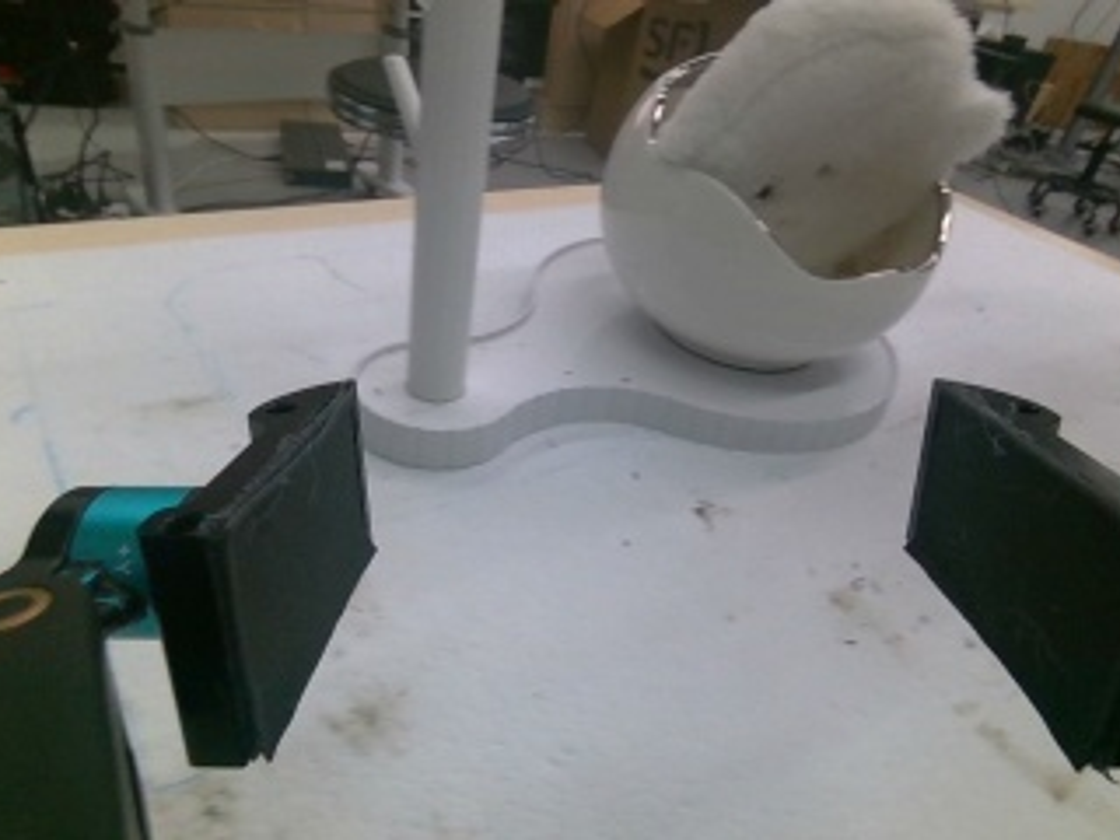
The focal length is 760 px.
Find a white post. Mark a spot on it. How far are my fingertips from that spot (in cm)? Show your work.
Where the fingertips would meet: at (639, 470), depth ≈ 11.4 cm
White post: at (432, 358), depth ≈ 25.0 cm
Forward = object depth - fingertip depth = 25.0 - 11.4 = 13.6 cm
Right of the fingertips ≈ -5.6 cm
Down from the fingertips ≈ -2.8 cm
Distance = √(forward² + right² + down²) = √(13.6² + (-5.6)² + (-2.8)²) = 15.0 cm
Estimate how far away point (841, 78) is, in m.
0.237
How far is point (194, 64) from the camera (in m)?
1.592
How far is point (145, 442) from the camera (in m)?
0.237
